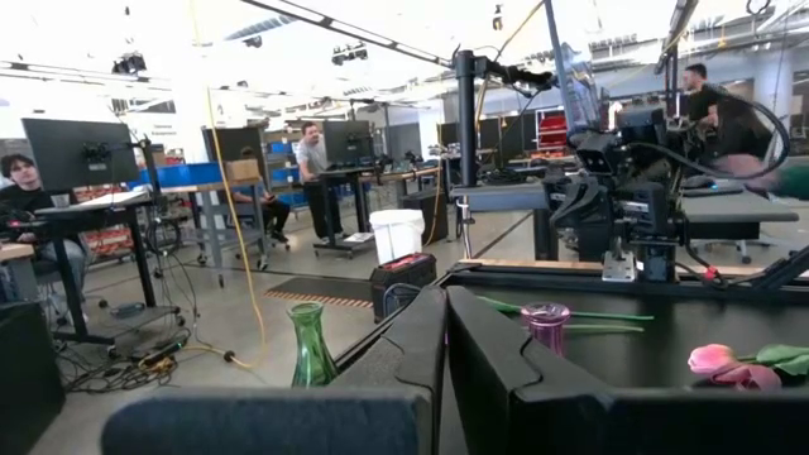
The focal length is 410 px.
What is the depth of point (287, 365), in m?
2.26
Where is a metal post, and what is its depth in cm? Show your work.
Pixel: (464, 58)
Endpoints: (464, 51), (471, 186)
Span in the image = √((471 - 464)² + (186 - 51)²) = 135 px
True span ≈ 38.9 cm
Depth = focal length × true span / span in the image = 410 × 38.9 / 135 = 118.1 cm
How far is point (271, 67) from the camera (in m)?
5.37
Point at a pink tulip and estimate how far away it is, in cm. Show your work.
Pixel: (712, 358)
Endpoints: (691, 367), (731, 349)
Span in the image = √((731 - 691)² + (367 - 349)²) = 44 px
True span ≈ 4.7 cm
Depth = focal length × true span / span in the image = 410 × 4.7 / 44 = 43.8 cm
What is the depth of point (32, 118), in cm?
226.5
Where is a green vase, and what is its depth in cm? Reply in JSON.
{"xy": [316, 368], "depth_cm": 40.2}
